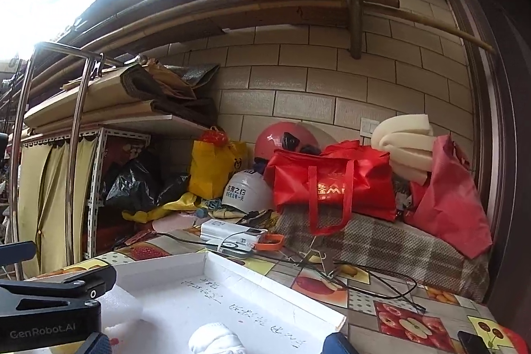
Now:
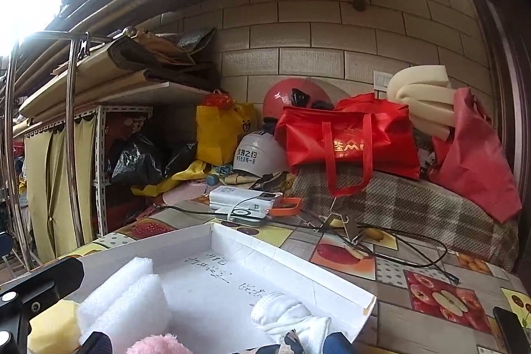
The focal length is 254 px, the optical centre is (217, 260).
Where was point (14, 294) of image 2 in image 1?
[83, 282]
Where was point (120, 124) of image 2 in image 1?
[119, 149]
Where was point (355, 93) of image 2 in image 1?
[341, 139]
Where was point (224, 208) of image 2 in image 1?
[214, 240]
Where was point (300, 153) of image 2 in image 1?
[286, 193]
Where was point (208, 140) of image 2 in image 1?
[201, 175]
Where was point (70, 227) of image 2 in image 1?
[60, 243]
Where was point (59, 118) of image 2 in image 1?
[60, 133]
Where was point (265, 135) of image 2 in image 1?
[254, 175]
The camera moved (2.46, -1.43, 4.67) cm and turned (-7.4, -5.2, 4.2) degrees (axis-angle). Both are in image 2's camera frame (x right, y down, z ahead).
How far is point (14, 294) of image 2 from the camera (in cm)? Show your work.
Same point in image 1: (83, 282)
Lens distortion: too large to triangulate
Depth by eye ≈ 8.1 cm
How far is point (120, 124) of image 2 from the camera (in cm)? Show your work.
Same point in image 1: (119, 149)
Lens distortion: too large to triangulate
Depth by eye ≈ 92.2 cm
